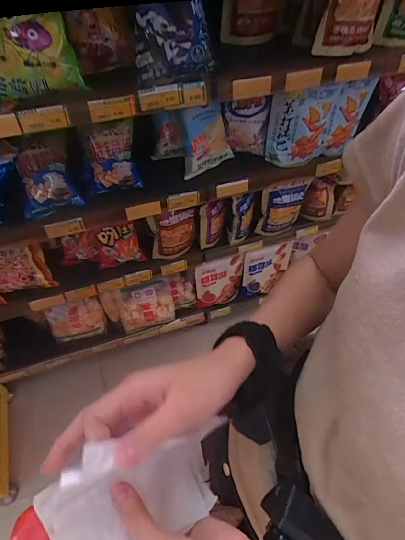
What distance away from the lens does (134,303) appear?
1159mm

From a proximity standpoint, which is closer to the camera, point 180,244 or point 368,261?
point 368,261

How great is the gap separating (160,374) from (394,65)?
3.100ft

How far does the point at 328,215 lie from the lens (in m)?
1.21

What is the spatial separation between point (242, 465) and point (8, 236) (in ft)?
2.39

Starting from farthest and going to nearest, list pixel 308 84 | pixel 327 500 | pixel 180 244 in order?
pixel 180 244, pixel 308 84, pixel 327 500

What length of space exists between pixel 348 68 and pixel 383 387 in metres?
0.81

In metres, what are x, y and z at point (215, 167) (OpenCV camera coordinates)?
(0.035, -0.285, 0.970)

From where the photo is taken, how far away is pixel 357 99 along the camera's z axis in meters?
0.90

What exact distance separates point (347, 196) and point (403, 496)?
1.11 metres

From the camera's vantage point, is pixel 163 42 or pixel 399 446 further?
pixel 163 42

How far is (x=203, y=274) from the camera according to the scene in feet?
3.84

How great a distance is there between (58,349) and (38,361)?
0.237 ft

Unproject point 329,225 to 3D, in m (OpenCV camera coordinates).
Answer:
(0.445, -0.156, 1.227)

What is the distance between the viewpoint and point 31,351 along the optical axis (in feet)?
3.78

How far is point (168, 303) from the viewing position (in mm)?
1196

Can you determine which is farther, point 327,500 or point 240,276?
point 240,276

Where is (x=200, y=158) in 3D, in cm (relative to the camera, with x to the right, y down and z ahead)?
(-0.4, -29.3, 91.6)

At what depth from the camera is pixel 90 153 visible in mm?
802

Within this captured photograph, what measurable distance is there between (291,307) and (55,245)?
0.85 m

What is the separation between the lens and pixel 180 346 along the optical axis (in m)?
1.33

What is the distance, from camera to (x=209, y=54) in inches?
27.57

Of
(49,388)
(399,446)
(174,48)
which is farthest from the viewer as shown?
(49,388)
